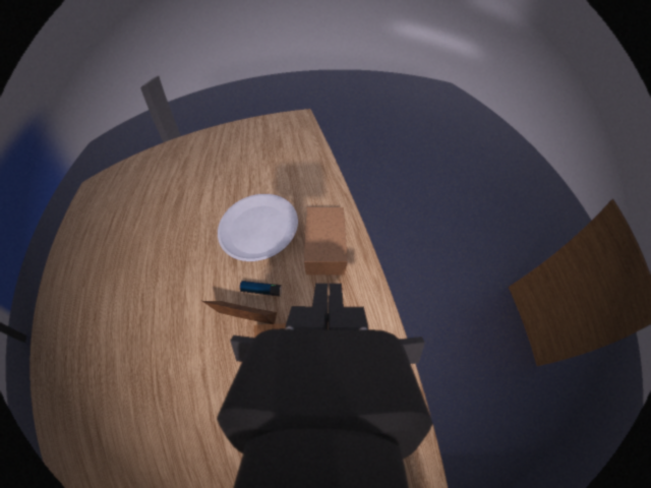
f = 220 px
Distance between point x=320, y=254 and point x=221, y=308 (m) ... 0.16
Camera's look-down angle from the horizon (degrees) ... 58
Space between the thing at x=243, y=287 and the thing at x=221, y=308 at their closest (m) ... 0.02
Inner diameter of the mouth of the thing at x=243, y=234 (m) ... 0.14
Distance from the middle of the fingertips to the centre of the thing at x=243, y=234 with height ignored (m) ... 0.22
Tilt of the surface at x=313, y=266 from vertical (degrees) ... 1
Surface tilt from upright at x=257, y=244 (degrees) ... 90
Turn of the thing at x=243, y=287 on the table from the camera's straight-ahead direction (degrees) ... 88
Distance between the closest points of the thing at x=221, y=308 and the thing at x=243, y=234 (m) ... 0.07
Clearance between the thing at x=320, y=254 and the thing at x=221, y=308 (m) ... 0.08
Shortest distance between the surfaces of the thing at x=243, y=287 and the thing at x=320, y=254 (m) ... 0.04
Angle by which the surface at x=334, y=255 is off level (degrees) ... 0
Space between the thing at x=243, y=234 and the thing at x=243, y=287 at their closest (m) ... 0.03
